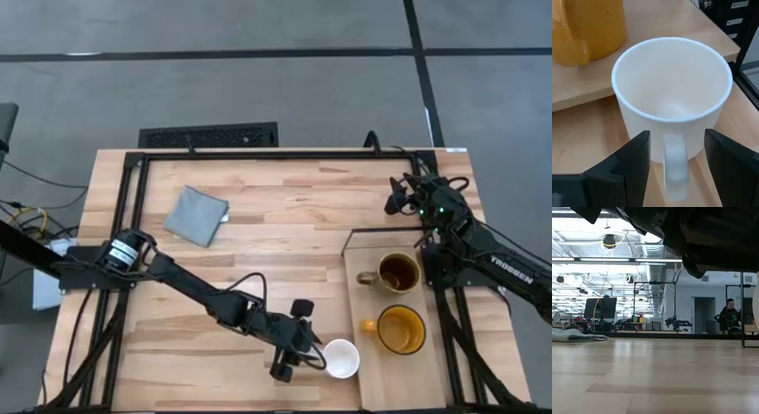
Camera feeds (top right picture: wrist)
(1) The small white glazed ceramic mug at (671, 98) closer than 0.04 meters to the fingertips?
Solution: No
